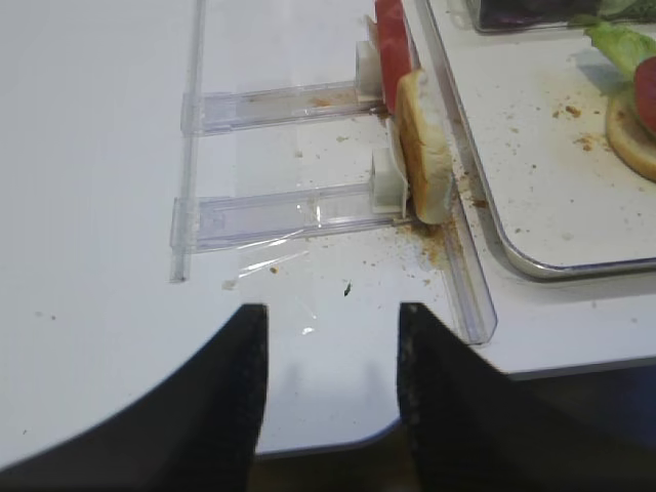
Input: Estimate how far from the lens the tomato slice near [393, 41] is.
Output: ~13 inches
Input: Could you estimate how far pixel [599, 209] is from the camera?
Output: ~12 inches
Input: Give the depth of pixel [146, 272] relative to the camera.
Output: ~12 inches
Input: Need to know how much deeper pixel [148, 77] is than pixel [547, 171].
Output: ~3 inches
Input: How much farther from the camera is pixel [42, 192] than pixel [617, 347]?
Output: ~3 inches
